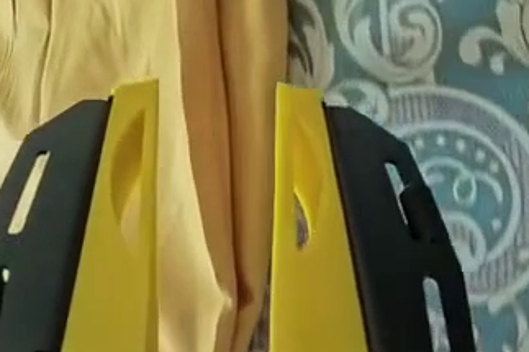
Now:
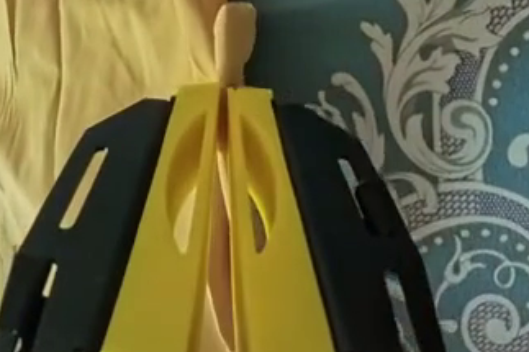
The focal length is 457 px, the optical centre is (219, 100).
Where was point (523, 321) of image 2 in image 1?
[489, 245]
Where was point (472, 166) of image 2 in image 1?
[423, 67]
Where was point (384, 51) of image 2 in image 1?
out of view
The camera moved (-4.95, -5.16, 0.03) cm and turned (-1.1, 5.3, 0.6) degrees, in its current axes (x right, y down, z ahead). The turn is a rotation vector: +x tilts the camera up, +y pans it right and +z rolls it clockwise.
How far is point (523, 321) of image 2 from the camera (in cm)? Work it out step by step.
Match in image 1: (489, 245)
Lens distortion: too large to triangulate
Depth ≈ 17.9 cm
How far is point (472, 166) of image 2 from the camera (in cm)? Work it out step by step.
Match in image 1: (423, 67)
Lens distortion: too large to triangulate
Depth ≈ 20.0 cm
